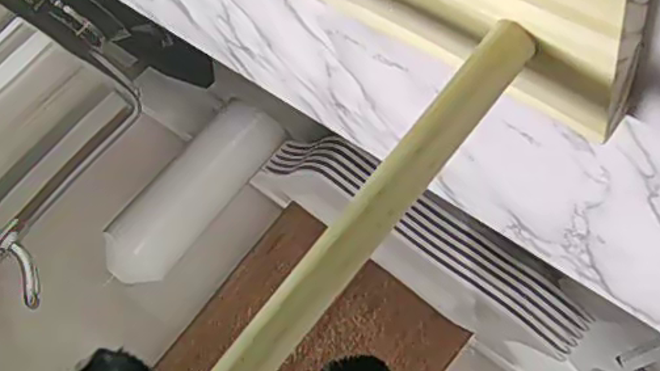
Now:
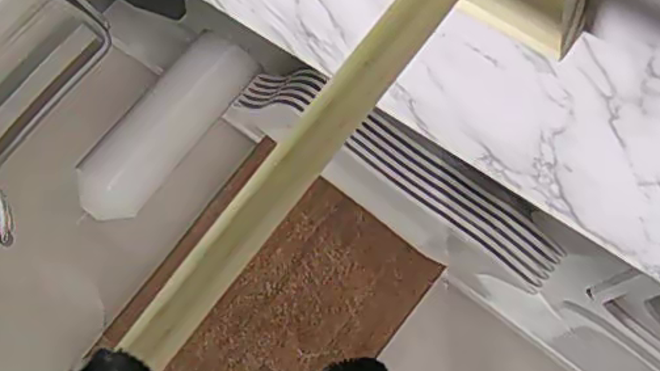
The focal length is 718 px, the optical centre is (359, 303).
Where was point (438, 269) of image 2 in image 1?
[466, 335]
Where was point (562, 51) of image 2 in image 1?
[605, 135]
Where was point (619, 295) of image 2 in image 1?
[650, 363]
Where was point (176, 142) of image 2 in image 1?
[203, 207]
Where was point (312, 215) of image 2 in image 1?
hidden
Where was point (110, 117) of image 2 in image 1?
[139, 182]
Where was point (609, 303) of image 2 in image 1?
out of view
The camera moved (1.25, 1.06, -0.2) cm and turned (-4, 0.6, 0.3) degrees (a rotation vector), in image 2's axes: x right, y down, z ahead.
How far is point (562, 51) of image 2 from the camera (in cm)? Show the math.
Match in image 1: (605, 135)
Lens distortion: small
Without the rotation = (605, 135) rotated by (4, -0.6, -0.3) degrees = (600, 81)
Shift in x = 600 - 562 = 38 px
Pixels from centre = 600 - 359 = 241 px
Depth = (focal length * move right - pixels from centre * move ahead) / shift = (718 * 1.25 - 241 * (-0.2)) / 38 = (897.5 - (-48.2)) / 38 = 945.7 / 38 = 24.9 cm
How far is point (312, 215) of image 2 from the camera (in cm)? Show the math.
Match in image 1: hidden, so can't triangulate
Depth ≈ 49.9 cm
